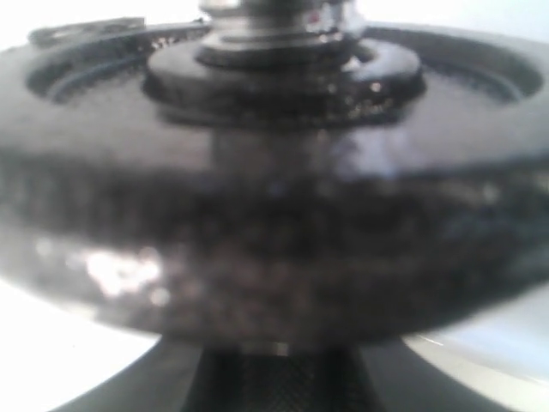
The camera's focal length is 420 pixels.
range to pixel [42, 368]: 0.230 metres
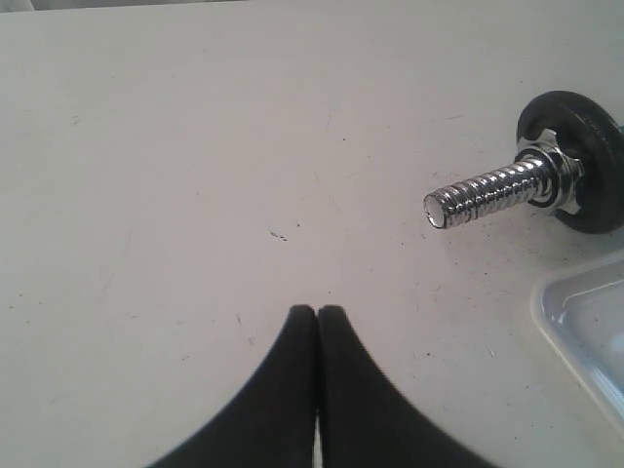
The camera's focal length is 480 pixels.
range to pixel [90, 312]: 0.278 metres
